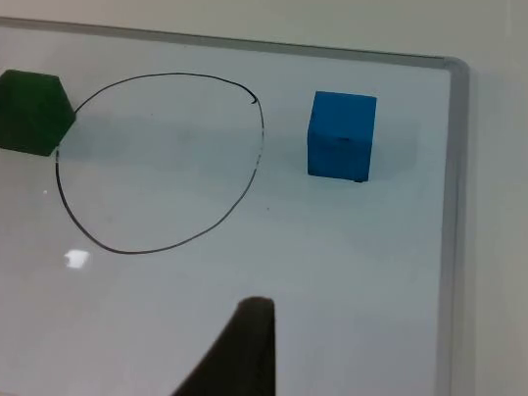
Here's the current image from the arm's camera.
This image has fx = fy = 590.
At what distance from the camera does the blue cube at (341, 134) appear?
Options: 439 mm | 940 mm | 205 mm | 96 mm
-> 439 mm
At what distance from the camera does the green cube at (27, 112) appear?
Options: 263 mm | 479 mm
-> 479 mm
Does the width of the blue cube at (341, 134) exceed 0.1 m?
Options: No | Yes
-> No
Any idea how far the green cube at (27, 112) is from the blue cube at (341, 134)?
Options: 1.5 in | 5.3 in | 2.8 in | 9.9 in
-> 9.9 in
